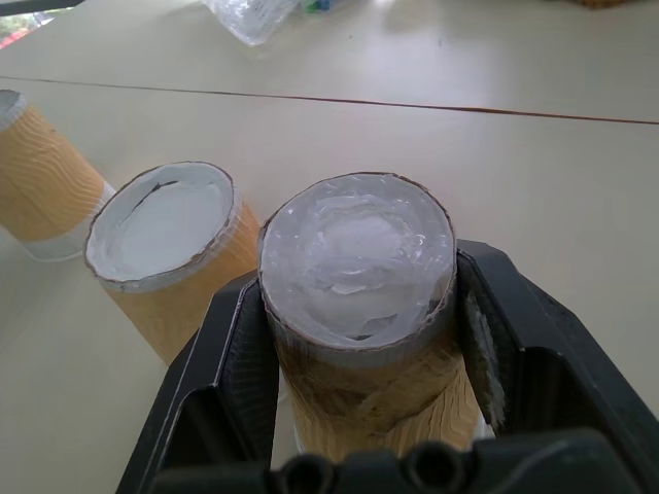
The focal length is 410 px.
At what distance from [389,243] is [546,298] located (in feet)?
0.10

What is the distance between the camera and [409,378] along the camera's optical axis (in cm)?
7.8

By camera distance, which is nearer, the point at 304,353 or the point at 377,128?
the point at 304,353

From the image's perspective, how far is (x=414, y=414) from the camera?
0.09m

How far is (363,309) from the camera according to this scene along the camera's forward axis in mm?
76

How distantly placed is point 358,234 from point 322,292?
17 mm

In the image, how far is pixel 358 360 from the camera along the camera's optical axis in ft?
0.24

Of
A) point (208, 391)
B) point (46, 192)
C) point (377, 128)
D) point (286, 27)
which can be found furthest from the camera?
point (286, 27)

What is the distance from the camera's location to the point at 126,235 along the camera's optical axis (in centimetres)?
12.6

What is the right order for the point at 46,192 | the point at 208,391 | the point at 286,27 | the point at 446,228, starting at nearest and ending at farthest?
the point at 208,391 < the point at 446,228 < the point at 46,192 < the point at 286,27

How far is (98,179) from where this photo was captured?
257 millimetres

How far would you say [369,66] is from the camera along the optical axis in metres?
0.35

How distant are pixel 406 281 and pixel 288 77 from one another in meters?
0.33

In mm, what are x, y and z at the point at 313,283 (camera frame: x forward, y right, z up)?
(81, -2, -7)

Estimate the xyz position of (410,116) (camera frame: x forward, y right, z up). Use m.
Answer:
(0.295, 0.063, 0.095)

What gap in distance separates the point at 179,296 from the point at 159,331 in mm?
22

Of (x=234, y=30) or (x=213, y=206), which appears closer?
(x=213, y=206)

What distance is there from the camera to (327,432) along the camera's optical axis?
0.09 meters

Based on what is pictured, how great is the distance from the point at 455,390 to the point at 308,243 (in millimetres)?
46

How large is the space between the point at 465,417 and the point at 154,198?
0.373ft

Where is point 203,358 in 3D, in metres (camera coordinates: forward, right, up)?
(0.066, -0.019, -0.018)

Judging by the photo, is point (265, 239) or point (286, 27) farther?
point (286, 27)

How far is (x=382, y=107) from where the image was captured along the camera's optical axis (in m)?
0.31
